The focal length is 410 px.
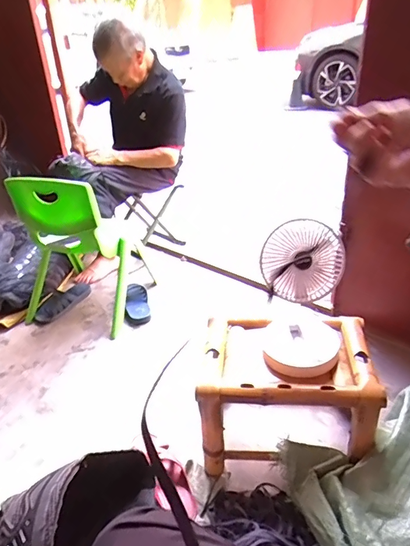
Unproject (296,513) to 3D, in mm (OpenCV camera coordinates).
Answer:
(179, 473, 815)

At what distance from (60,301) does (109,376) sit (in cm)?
45.0

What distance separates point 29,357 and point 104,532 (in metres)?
1.051

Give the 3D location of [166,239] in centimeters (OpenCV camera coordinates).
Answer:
(-19.2, -16.6, 204.9)

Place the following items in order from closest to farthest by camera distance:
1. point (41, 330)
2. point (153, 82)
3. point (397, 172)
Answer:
point (397, 172)
point (41, 330)
point (153, 82)

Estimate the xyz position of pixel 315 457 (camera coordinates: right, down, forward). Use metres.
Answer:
(0.234, 0.391, 0.879)

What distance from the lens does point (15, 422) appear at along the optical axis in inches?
43.80

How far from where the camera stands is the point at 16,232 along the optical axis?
2022 millimetres

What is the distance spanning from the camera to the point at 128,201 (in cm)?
204.9

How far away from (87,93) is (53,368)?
3.878ft

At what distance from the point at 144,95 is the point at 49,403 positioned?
46.27 inches

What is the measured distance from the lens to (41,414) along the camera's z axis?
1.132 meters

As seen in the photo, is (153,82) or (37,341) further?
(153,82)

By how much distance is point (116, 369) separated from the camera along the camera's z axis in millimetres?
1262

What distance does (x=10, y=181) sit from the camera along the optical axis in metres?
1.286

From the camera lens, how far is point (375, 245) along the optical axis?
1229mm

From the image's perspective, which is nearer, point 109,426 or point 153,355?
point 109,426

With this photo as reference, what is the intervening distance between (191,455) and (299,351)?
1.174ft

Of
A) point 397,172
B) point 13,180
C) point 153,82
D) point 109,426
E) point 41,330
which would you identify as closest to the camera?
point 397,172

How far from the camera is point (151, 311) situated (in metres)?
1.508

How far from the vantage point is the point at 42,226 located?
134.8 cm

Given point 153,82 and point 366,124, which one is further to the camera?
point 153,82

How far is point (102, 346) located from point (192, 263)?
585 millimetres
